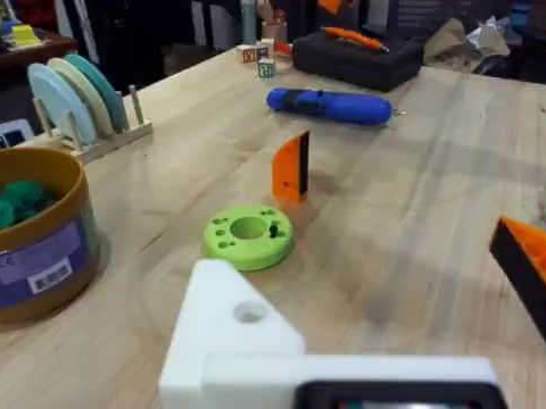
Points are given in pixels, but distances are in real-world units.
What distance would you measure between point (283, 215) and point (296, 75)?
518mm

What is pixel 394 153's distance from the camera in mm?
580

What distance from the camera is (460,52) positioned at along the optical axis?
1.505 m

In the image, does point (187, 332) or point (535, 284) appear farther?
point (535, 284)

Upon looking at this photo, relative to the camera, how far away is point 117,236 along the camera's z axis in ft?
1.474

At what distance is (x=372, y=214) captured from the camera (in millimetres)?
467

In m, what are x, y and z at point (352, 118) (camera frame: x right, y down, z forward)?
(0.126, -0.137, 0.654)

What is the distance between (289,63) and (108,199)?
0.580 meters

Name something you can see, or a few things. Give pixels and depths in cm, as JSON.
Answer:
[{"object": "black case", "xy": [371, 57], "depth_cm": 77.3}]

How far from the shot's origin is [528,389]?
11.48 inches

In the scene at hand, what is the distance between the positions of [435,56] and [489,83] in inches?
31.45

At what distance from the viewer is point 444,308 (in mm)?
354

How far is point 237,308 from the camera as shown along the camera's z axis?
0.456 feet

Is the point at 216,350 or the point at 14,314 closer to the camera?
the point at 216,350

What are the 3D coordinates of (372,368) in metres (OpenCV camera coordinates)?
(0.025, 0.041, 0.101)

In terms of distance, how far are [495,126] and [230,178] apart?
0.438 meters

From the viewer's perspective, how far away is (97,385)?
310 millimetres

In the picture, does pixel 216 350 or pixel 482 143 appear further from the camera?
pixel 482 143
